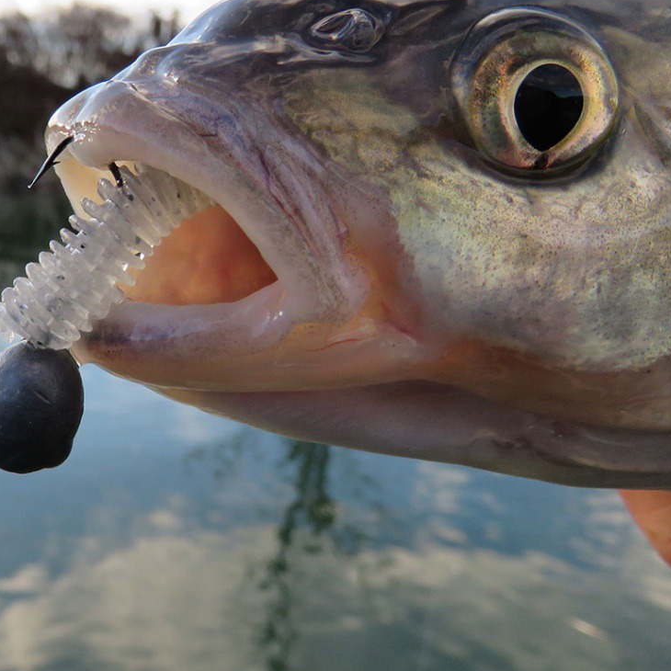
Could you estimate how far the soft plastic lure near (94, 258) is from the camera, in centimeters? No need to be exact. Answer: About 9 centimeters.
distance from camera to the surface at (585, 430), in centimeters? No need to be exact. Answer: I'd say 11 centimeters.
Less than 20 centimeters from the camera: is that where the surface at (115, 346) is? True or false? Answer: True
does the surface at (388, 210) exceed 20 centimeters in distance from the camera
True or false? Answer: False
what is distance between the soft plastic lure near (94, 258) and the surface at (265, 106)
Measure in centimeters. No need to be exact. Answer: Looks like 2 centimeters.
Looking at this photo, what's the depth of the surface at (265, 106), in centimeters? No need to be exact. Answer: Approximately 9 centimeters.
